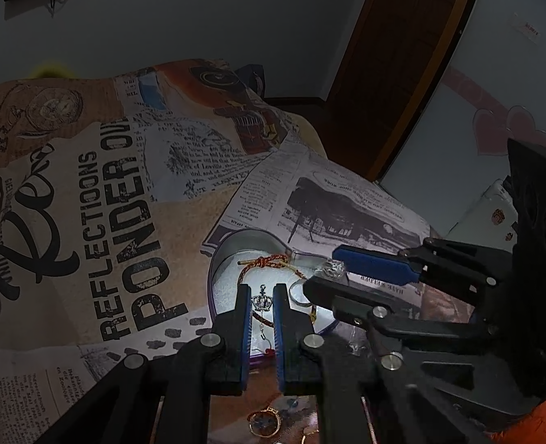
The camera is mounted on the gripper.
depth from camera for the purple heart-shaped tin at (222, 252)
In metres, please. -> around 0.177m
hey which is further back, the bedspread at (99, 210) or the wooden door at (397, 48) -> the wooden door
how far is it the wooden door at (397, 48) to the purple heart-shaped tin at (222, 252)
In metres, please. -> around 1.954m
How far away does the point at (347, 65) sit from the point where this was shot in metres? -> around 1.718m
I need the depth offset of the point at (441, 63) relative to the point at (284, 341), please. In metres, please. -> around 0.653m
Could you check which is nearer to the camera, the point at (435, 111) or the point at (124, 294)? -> the point at (124, 294)
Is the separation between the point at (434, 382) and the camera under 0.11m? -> yes
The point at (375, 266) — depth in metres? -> around 0.147m
